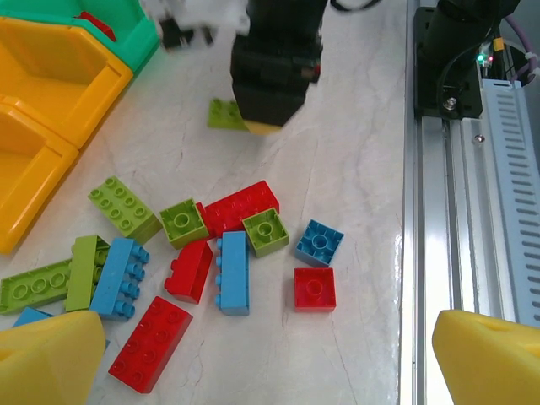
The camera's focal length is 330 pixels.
In an image editor, if I drag the gripper horizontally until it overlaps the blue lego @ (317, 246), which direction, right or left, do I drag?
a. left
b. right
b. right

Seen from the camera, which direction should I sweep my arm to get from the blue brick @ (233, 261) over to the blue lego @ (317, 246): right or left?
a. right
b. left
a. right

